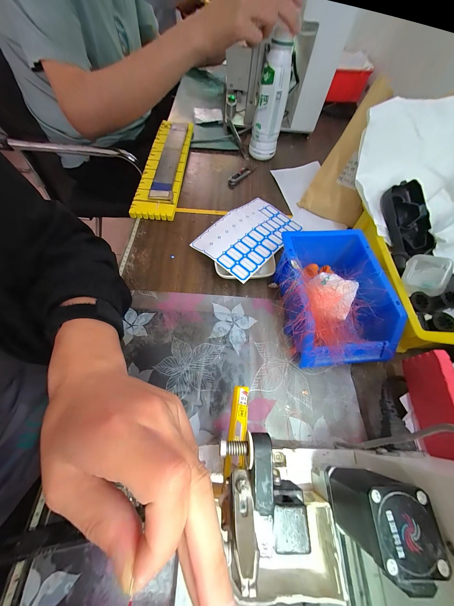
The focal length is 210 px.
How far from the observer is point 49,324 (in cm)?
19.2

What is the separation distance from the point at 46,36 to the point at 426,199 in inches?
27.16

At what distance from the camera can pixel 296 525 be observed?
0.114 m

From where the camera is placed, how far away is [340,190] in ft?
1.253

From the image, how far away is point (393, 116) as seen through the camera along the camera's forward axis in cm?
29.1

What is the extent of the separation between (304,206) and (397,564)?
1.588 ft

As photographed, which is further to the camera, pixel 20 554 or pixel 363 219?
pixel 363 219

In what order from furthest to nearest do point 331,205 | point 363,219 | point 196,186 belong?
point 196,186 > point 331,205 > point 363,219

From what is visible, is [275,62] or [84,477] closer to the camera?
[84,477]

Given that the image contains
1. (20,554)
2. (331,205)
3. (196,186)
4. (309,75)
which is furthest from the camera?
(309,75)

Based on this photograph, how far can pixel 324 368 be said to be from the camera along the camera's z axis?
28.2 centimetres

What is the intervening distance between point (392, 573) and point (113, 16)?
39.93 inches

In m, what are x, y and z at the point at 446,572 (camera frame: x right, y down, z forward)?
(0.128, 0.157, 0.120)

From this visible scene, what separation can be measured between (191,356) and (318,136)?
2.333ft

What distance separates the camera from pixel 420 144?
0.300 metres

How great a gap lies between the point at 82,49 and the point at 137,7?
1.795ft

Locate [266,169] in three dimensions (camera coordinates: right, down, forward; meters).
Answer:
(0.101, -0.341, 0.524)

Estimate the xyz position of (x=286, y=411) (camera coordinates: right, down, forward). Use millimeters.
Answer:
(74, 135, 255)

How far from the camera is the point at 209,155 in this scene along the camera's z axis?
518mm

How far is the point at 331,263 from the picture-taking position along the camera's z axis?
0.340 meters

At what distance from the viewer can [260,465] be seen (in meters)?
0.120

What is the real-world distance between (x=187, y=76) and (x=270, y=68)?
0.576m

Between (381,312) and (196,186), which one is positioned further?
(196,186)
